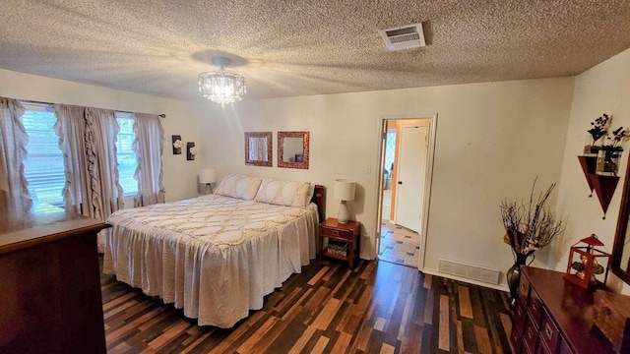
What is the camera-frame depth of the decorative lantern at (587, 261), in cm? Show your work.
Edges: (587, 236), (587, 288)
Physical size across the line of sight ≈ 33.1 cm
Size in pixels = 288 - 236 = 52 px
Focal length ≈ 250 px
Depth = focal length * physical size / size in pixels = 250 * 33.1 / 52 = 159.1 cm
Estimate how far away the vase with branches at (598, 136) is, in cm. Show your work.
Edges: (604, 113), (592, 154)
Physical size across the line of sight ≈ 32.2 cm
Size in pixels = sqrt((604 - 592)^2 + (154 - 113)^2) = 43 px
Depth = focal length * physical size / size in pixels = 250 * 32.2 / 43 = 187.2 cm
